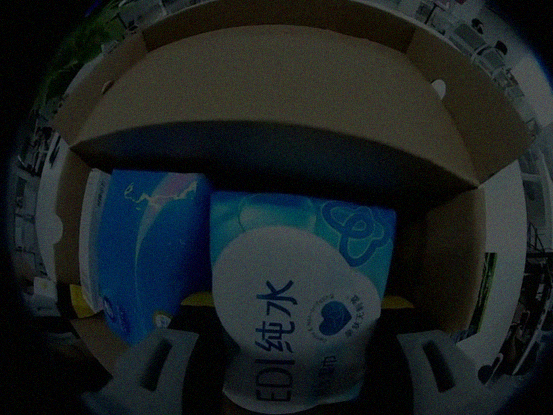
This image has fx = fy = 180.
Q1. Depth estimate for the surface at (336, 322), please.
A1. 7.0 cm

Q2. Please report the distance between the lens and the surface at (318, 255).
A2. 7.2 cm

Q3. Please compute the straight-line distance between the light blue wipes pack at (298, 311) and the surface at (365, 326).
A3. 3.6 cm

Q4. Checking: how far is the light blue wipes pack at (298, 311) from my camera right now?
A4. 6.9 cm

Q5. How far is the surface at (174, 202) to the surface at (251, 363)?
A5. 9.4 cm

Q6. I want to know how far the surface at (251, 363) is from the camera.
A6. 6.6 cm

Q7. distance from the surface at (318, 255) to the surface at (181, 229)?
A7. 7.1 cm

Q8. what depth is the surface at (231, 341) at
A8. 6.6 cm

